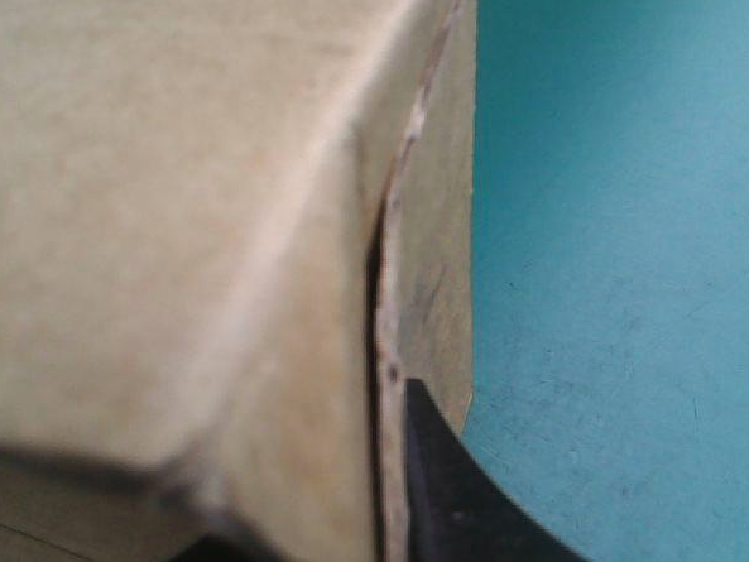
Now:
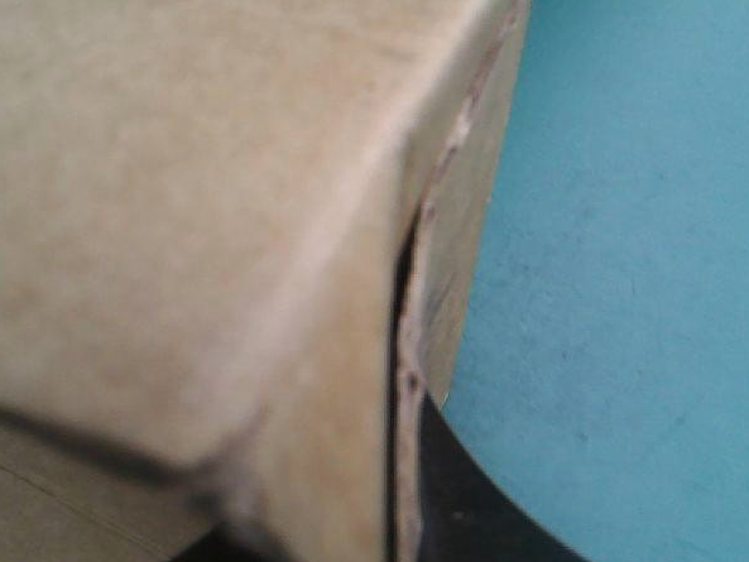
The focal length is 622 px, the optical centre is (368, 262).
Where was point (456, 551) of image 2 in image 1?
on the gripper
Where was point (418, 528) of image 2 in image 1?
on the gripper
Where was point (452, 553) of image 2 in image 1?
on the gripper
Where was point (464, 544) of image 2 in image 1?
on the gripper
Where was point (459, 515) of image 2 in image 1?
on the gripper
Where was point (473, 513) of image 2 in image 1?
on the gripper
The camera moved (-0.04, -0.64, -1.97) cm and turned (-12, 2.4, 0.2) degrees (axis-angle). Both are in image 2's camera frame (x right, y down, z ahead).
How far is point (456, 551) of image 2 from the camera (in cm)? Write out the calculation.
Match in image 1: it moves with the camera, so can't triangulate
Depth by eye: about 6.7 cm
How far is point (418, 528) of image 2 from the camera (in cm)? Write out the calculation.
Match in image 1: it moves with the camera, so can't triangulate
Depth by eye: about 7.3 cm
